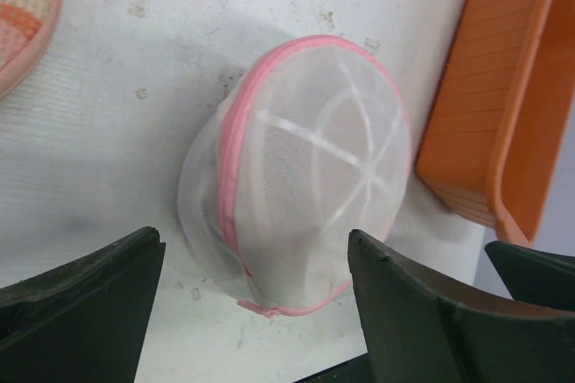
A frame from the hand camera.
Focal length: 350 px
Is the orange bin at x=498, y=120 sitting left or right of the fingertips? Right.
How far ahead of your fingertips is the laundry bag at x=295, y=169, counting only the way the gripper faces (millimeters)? 28mm.
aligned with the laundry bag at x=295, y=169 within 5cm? Yep.
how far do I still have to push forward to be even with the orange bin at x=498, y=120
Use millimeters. 220mm.
